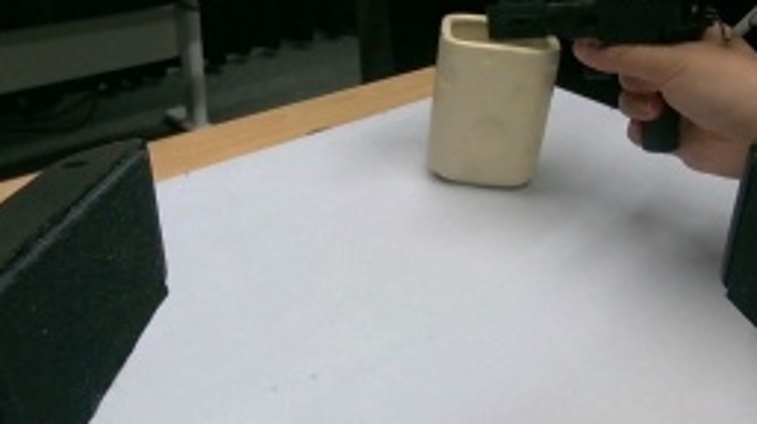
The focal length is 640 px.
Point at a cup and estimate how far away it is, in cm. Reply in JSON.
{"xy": [496, 72], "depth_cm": 42.6}
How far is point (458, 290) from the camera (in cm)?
37.2
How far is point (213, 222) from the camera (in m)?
0.413
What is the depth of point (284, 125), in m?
0.581
